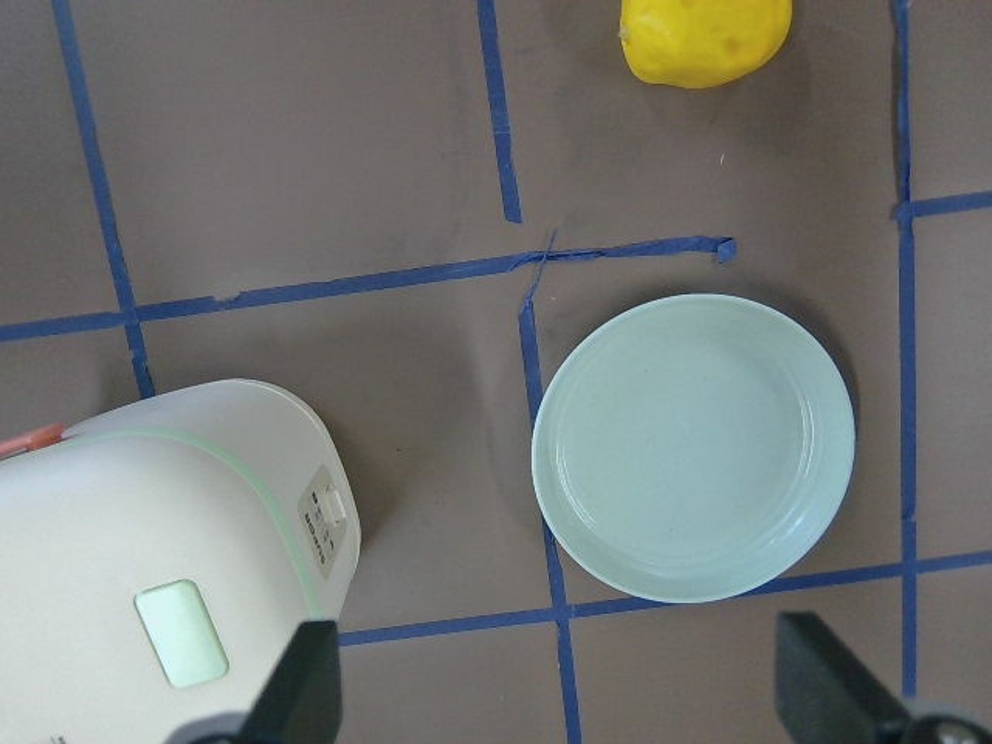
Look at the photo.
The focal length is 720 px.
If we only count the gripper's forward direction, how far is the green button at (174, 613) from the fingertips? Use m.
approximately 0.122 metres
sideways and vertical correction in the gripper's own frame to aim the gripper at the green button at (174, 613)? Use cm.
14.2 centimetres to the left / 4.9 centimetres down
